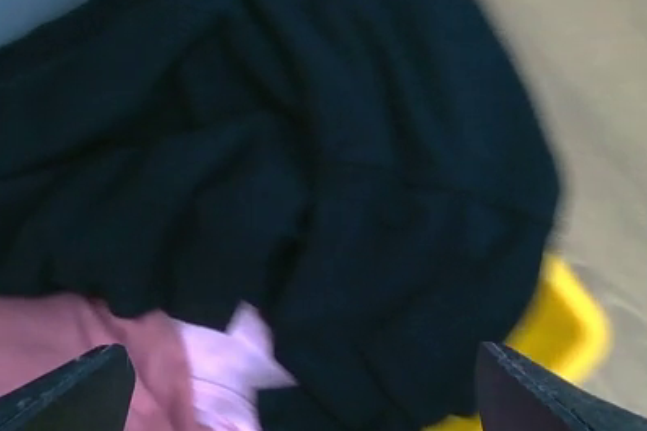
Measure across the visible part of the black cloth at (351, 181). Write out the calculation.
Real size ≈ 23.4 cm
Opposite edges: (42, 28), (537, 273)
Size in pixels = √((537 − 42)² + (273 − 28)²) = 552 px
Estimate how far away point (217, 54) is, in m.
0.239
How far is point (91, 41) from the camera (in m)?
0.233
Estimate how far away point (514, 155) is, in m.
0.262
